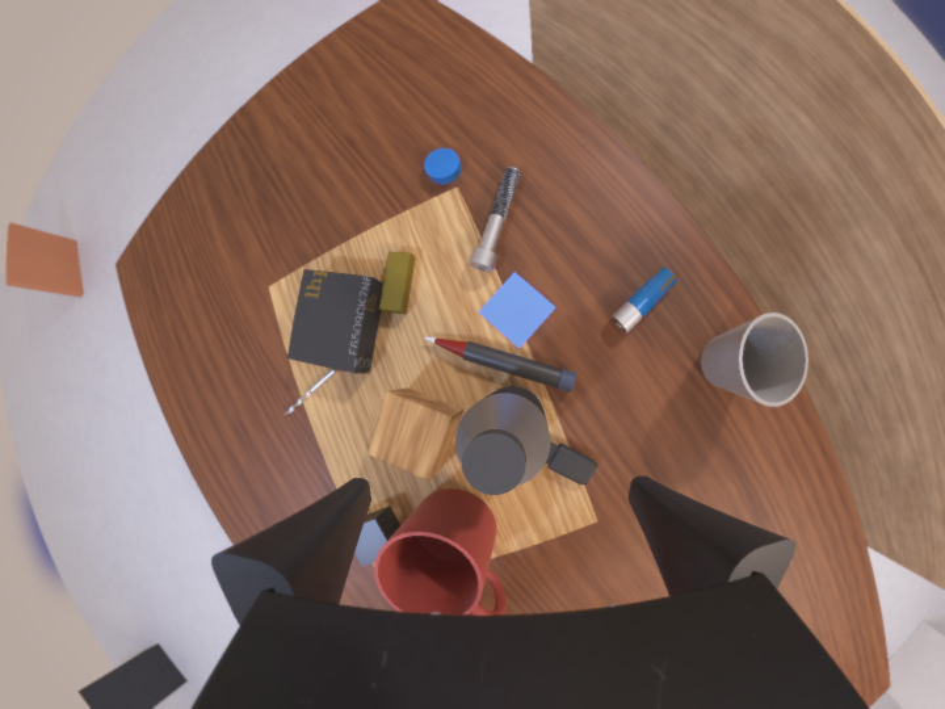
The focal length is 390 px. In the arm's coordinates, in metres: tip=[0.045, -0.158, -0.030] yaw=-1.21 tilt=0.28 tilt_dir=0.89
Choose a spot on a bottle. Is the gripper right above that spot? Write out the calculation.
Bottle: pixel (499, 449)
Where the gripper would land: (509, 468)
Offset right in the picture ≈ -0.005 m
Offset up in the picture ≈ 0.009 m
Picture right, in the arm's axes = (cos(yaw), sin(yaw)) = (cos(-1.21), sin(-1.21)) = (0.353, -0.936)
Picture up, in the arm's axes = (-sin(yaw), cos(yaw)) = (0.936, 0.353)
Move = offset right · picture right + offset up · picture up = -0.005 · (0.353, -0.936) + 0.009 · (0.936, 0.353) = (0.007, 0.008) m
Goal = tip + move = (0.045, -0.158) + (0.007, 0.008) = (0.052, -0.150) m
Length of the move = √(0.007² + 0.008²) = 0.011 m
Lined up (within 0.02 m)? 0.011 < 0.02, so yes
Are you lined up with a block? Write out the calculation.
Block: pixel (415, 432)
Where the gripper would land: (509, 468)
Offset right in the picture ≈ -0.082 m
Offset up in the picture ≈ -0.005 m, ignoring height (the point only appears above the landing spot because of the viewpoint)
Picture right, in the arm's axes = (cos(yaw), sin(yaw)) = (cos(-1.21), sin(-1.21)) = (0.353, -0.936)
Picture up, in the arm's axes = (-sin(yaw), cos(yaw)) = (0.936, 0.353)
Move = offset right · picture right + offset up · picture up = -0.082 · (0.353, -0.936) + (-0.005) · (0.936, 0.353) = (-0.034, 0.075) m
Goal = tip + move = (0.045, -0.158) + (-0.034, 0.075) = (0.011, -0.083) m
Length of the move = √((-0.034)² + 0.075²) = 0.082 m
Lined up (within 0.02 m)? 0.082 ≥ 0.02, so no
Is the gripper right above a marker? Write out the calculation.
Marker: pixel (509, 363)
Where the gripper would land: (509, 468)
Offset right in the picture ≈ -0.009 m
Offset up in the picture ≈ 0.052 m
Picture right, in the arm's axes = (cos(yaw), sin(yaw)) = (cos(-1.21), sin(-1.21)) = (0.353, -0.936)
Picture up, in the arm's axes = (-sin(yaw), cos(yaw)) = (0.936, 0.353)
Move = offset right · picture right + offset up · picture up = -0.009 · (0.353, -0.936) + 0.052 · (0.936, 0.353) = (0.045, 0.027) m
Goal = tip + move = (0.045, -0.158) + (0.045, 0.027) = (0.090, -0.131) m
Length of the move = √(0.045² + 0.027²) = 0.052 m
Lined up (within 0.02 m)? 0.052 ≥ 0.02, so no
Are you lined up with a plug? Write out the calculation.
Plug: pixel (571, 464)
Where the gripper would land: (509, 468)
Offset right in the picture ≈ 0.047 m
Offset up in the picture ≈ -0.039 m
Picture right, in the arm's axes = (cos(yaw), sin(yaw)) = (cos(-1.21), sin(-1.21)) = (0.353, -0.936)
Picture up, in the arm's axes = (-sin(yaw), cos(yaw)) = (0.936, 0.353)
Move = offset right · picture right + offset up · picture up = 0.047 · (0.353, -0.936) + (-0.039) · (0.936, 0.353) = (-0.020, -0.058) m
Goal = tip + move = (0.045, -0.158) + (-0.020, -0.058) = (0.025, -0.216) m
Length of the move = √((-0.020)² + (-0.058)²) = 0.061 m
Lined up (within 0.02 m)? 0.061 ≥ 0.02, so no
